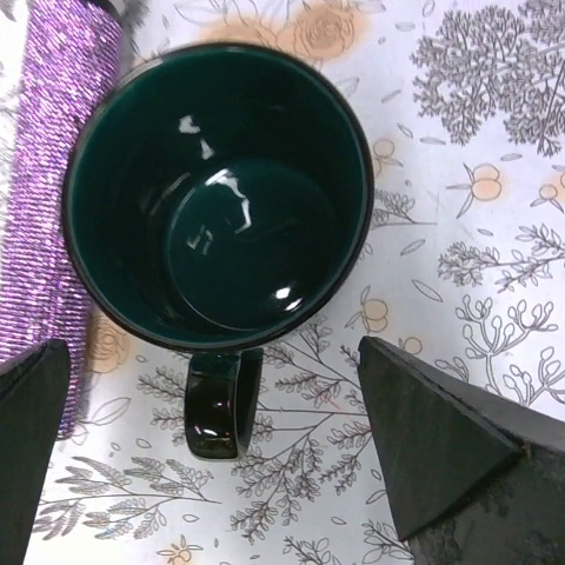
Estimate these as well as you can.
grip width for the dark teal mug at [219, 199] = 8.5 cm
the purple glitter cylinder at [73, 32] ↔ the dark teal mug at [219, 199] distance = 9.1 cm
